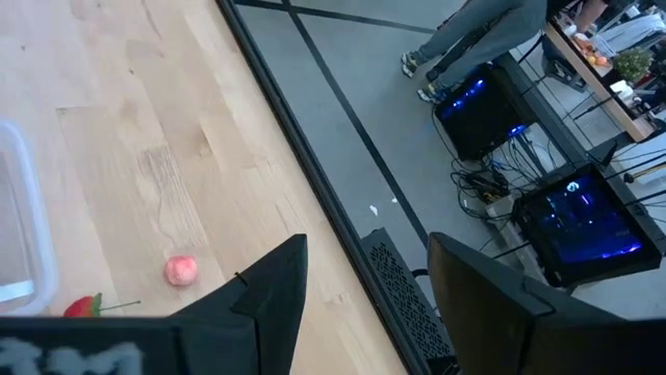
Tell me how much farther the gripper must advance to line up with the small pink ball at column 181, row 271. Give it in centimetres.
17.6 centimetres

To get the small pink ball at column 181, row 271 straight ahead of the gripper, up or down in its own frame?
Down

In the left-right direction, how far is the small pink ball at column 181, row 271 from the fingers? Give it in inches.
Left: 6.1 inches

